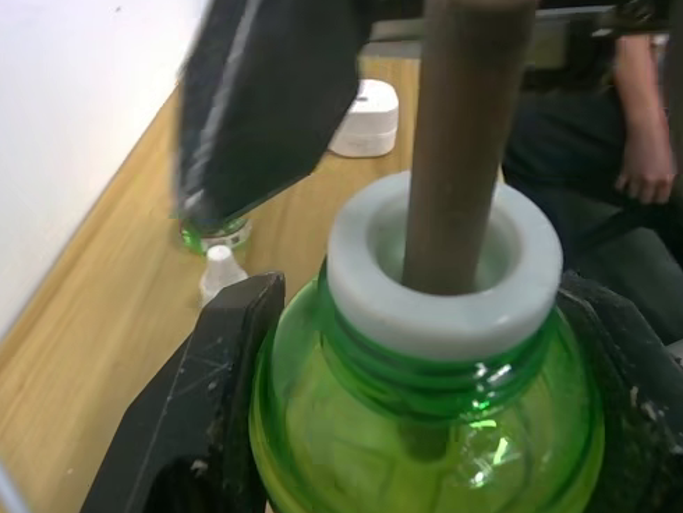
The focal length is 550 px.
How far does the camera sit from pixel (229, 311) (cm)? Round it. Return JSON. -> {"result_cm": 8}
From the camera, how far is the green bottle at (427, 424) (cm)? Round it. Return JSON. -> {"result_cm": 6}
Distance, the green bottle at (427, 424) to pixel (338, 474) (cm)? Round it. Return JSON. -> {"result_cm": 1}
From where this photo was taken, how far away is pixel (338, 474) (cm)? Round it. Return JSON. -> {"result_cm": 6}
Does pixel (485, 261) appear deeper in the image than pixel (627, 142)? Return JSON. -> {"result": false}
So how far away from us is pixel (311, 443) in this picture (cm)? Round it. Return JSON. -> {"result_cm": 6}
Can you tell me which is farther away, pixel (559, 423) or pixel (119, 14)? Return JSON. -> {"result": "pixel (119, 14)"}
